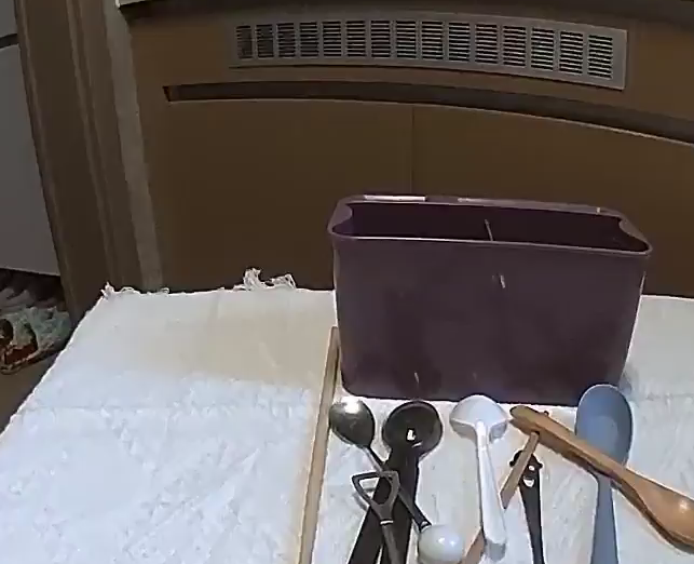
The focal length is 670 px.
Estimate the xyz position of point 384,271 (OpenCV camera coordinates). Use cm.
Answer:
(2.1, -0.6, 37.7)

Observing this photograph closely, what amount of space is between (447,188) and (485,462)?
0.65m

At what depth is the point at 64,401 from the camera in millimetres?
417

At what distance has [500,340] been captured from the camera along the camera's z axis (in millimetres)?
385

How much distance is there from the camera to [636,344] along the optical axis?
0.47 m

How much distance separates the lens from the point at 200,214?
1.17m

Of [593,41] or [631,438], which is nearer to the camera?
[631,438]

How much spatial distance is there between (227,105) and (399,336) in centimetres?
77.3

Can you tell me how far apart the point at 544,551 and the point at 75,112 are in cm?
101.5

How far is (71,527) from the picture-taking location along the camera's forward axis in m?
0.30

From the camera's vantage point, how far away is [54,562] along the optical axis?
0.923ft

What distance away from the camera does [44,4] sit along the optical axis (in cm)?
97.5

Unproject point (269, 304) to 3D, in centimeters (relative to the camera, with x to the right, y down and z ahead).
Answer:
(-6.3, 1.8, 53.9)

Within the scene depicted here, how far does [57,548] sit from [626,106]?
0.80 metres

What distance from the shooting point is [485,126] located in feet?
2.91

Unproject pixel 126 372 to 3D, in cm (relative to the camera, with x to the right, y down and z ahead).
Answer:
(-15.5, 6.0, 44.8)

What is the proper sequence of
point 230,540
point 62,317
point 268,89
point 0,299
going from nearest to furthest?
point 230,540, point 268,89, point 62,317, point 0,299

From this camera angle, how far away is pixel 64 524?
30.7 cm

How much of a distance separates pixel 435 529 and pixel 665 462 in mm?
159

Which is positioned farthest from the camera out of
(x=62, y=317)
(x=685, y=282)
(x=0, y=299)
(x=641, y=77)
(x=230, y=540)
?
(x=0, y=299)

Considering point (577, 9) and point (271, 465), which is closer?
point (271, 465)

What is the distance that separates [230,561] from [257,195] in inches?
33.96
